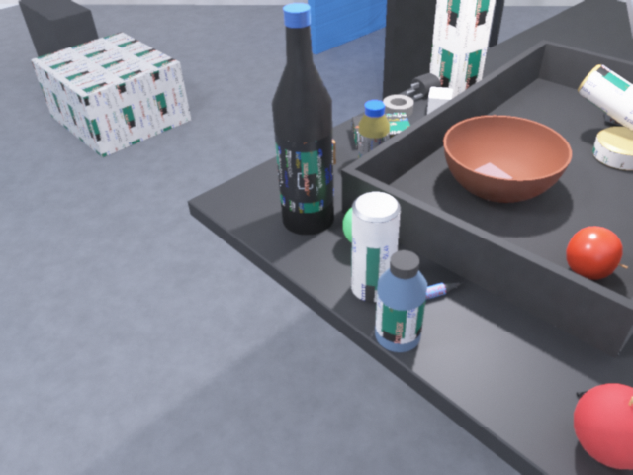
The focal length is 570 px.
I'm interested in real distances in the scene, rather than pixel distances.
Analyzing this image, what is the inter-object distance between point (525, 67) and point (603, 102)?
22.7cm

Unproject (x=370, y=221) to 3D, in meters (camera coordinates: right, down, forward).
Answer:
(0.058, -0.018, 0.613)

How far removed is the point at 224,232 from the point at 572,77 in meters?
0.75

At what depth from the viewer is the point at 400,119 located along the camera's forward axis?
0.99 m

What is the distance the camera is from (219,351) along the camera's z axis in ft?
5.52

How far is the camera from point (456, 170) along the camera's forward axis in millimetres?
804

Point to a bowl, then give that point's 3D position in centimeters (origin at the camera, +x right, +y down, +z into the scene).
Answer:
(507, 152), at (30.4, -13.4, 90.1)

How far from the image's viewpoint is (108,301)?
185.6 centimetres

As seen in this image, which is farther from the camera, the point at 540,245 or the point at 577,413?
the point at 540,245

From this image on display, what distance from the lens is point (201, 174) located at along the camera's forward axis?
2403 mm

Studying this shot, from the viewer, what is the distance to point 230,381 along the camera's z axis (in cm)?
160.1

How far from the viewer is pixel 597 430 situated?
0.50m

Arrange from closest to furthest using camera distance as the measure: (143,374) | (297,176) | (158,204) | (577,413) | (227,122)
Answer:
1. (577,413)
2. (297,176)
3. (143,374)
4. (158,204)
5. (227,122)

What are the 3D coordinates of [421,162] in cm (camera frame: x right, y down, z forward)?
(17.2, -12.2, 92.6)

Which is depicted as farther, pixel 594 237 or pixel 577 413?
pixel 594 237

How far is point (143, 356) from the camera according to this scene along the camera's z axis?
1.68 m

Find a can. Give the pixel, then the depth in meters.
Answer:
(373, 241), 0.630 meters

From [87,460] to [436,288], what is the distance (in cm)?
115.0

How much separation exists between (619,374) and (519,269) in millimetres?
149

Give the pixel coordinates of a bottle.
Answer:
(303,133)
